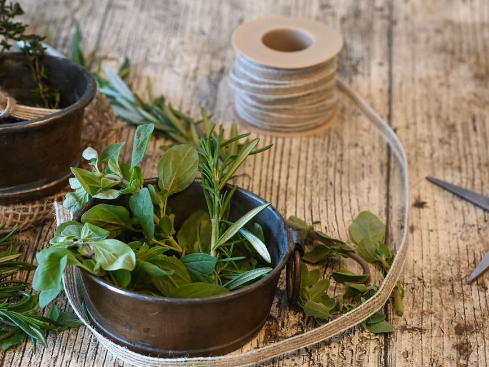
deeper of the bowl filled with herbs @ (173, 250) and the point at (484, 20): point at (484, 20)
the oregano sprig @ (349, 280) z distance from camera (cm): 56
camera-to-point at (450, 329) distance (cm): 54
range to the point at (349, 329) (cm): 54
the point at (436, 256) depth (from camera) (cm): 59
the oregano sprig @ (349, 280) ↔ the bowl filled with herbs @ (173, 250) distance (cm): 10
